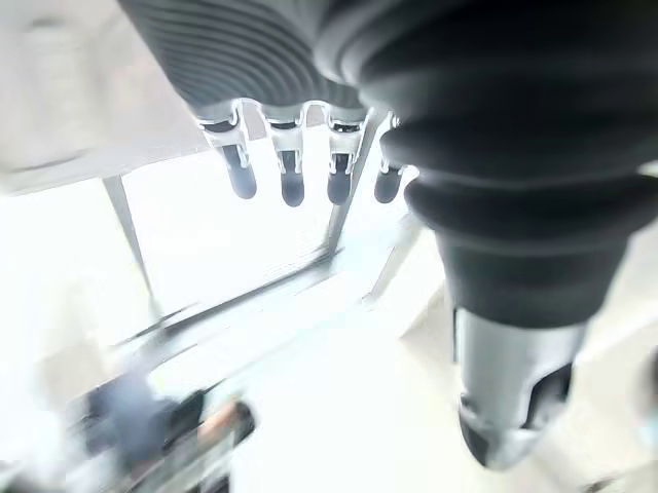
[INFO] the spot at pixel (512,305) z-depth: 68 mm.
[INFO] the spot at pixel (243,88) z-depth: 89 mm.
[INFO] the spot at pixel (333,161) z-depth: 162 mm.
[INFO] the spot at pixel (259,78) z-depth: 83 mm.
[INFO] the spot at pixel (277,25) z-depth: 70 mm.
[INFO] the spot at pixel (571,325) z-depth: 68 mm.
